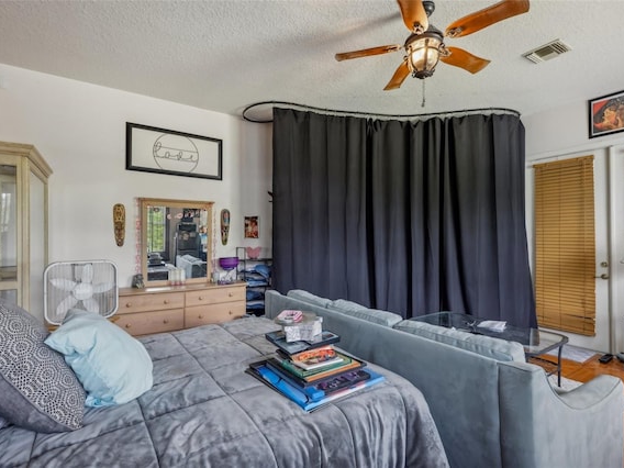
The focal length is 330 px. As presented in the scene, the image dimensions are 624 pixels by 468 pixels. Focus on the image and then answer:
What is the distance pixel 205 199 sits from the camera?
3.71m

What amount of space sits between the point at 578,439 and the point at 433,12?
2.43 meters

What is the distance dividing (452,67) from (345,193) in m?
1.58

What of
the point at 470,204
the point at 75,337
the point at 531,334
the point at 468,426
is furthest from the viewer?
the point at 470,204

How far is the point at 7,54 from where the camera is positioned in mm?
2591

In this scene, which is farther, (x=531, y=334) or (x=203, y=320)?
(x=203, y=320)

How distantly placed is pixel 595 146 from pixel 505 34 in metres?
1.98

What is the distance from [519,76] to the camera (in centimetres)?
301

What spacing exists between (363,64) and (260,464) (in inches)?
110

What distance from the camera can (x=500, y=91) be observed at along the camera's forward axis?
10.9 feet

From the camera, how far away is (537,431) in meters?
1.23

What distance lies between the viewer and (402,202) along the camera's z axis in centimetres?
399

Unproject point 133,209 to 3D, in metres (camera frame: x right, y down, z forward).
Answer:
(-1.77, -0.25, 3.32)

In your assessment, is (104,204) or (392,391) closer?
(392,391)

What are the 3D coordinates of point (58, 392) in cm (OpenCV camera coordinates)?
(-80, 50, 105)

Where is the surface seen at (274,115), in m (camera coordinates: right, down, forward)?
(-0.40, -1.25, 3.55)

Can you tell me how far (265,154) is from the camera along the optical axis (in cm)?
406

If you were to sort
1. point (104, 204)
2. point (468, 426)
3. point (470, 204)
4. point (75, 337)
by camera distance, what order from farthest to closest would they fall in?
point (470, 204) → point (104, 204) → point (468, 426) → point (75, 337)

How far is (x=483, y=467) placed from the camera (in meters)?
1.38

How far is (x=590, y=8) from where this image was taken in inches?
82.9

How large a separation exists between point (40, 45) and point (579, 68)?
433 cm

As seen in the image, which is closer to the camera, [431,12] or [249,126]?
[431,12]

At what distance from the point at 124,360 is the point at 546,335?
288 centimetres
